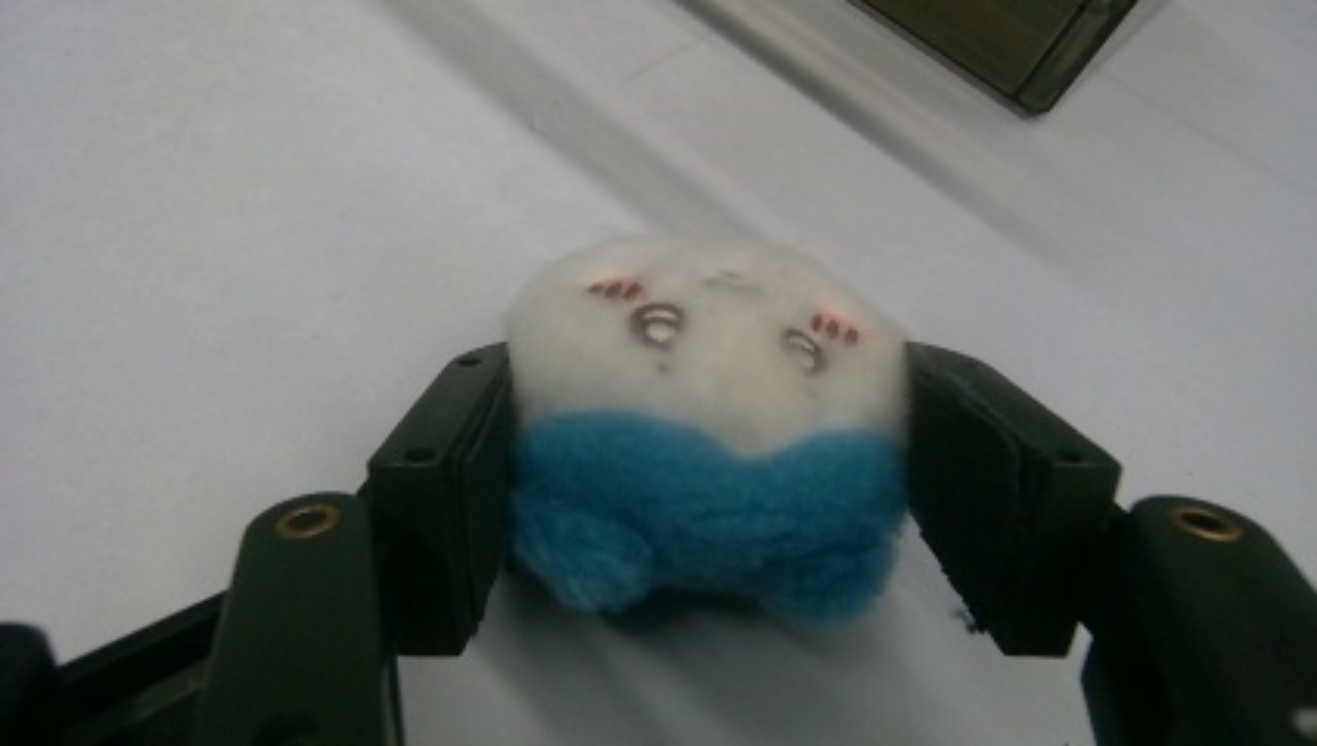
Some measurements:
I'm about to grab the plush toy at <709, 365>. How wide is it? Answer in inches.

1.9in

